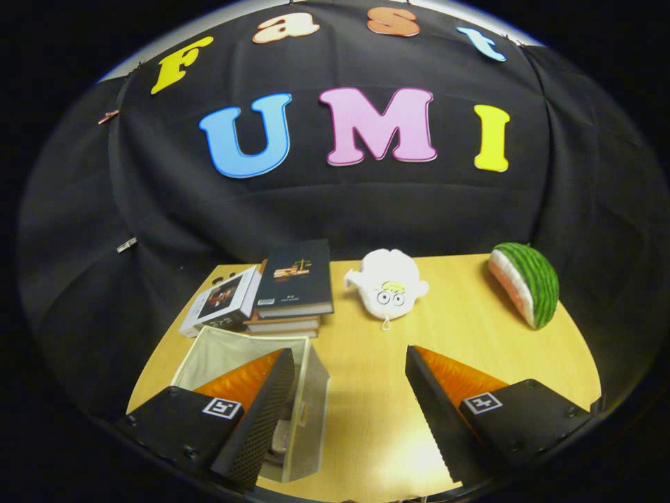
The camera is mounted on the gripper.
Operator: Is there a wooden tabletop in this image? True or false?
Robot: true
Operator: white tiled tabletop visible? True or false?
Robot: false
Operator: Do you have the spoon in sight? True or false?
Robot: false
